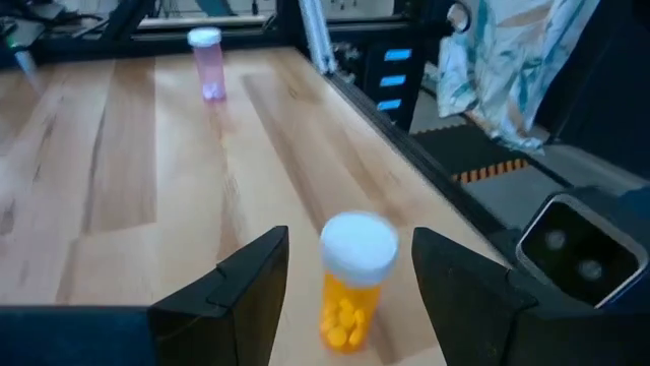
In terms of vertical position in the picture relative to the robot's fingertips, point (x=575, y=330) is further down.
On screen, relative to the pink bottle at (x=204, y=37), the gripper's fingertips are lower.
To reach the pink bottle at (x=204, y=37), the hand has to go left.
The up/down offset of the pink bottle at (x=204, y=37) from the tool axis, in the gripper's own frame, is 80 millimeters up.
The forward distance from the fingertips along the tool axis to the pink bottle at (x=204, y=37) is 218 millimeters.
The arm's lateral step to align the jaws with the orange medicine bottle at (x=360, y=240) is 1 millimeter right.
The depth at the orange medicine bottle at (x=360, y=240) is 112 millimeters.
